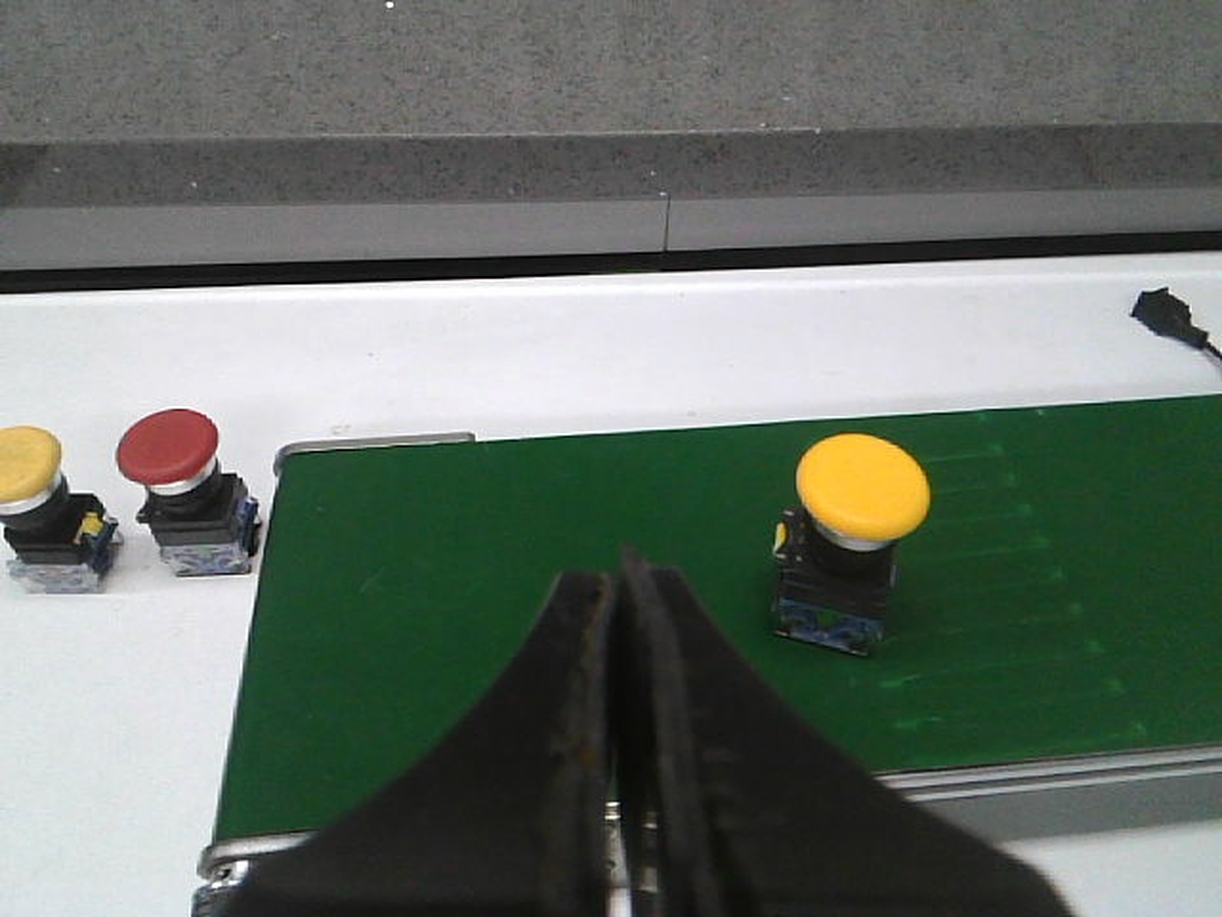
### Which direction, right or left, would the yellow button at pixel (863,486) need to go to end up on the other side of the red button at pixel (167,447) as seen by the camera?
Left

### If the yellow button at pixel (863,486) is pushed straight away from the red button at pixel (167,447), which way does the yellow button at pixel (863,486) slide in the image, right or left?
Right

